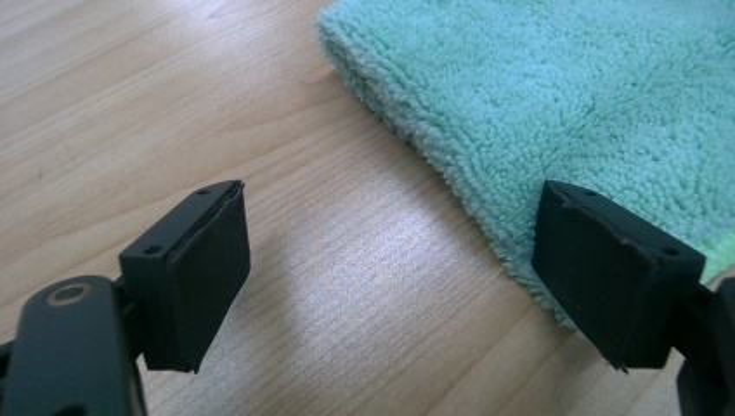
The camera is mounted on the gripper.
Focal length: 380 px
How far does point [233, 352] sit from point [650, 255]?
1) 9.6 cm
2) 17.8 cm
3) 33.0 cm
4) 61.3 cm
1
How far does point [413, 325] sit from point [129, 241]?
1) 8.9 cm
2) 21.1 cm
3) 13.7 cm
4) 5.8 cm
1
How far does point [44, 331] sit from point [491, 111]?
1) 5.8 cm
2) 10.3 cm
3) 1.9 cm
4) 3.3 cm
2
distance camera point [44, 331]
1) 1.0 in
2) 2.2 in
2
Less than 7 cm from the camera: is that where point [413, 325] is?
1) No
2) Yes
1
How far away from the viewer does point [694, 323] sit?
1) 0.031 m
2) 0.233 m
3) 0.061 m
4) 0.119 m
3
